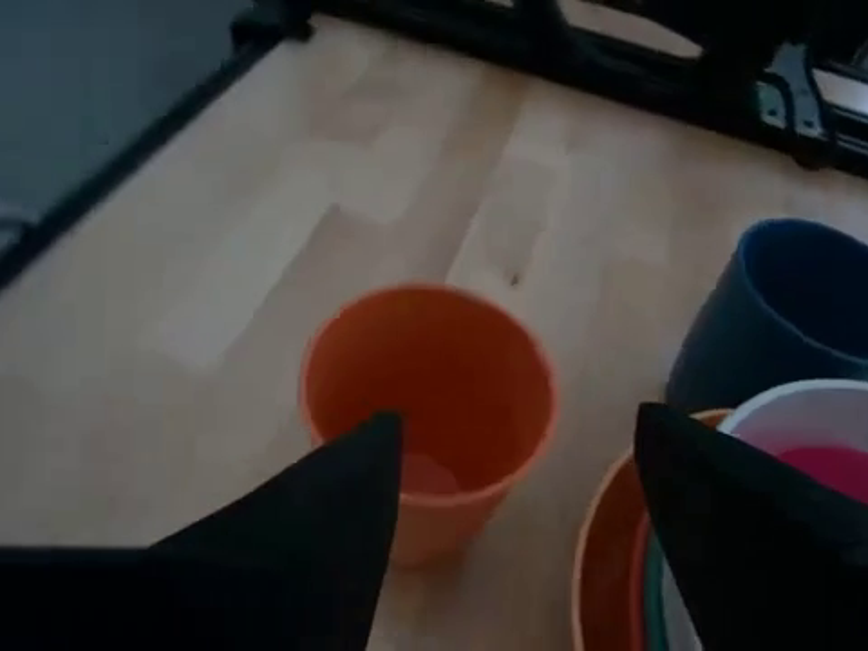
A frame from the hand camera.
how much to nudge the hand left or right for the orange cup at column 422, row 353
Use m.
Left by 0.026 meters.

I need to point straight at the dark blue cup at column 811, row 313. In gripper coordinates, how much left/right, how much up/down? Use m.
Right by 0.153 meters / down by 0.034 meters.

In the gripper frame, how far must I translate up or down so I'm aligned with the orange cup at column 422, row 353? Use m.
Down by 0.033 meters.

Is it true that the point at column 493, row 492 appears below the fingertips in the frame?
Yes.

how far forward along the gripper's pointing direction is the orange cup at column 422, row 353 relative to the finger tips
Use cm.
11.2 centimeters.

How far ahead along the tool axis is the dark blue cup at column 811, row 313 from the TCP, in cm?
16.2 centimeters.

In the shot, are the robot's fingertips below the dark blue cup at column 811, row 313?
Yes.

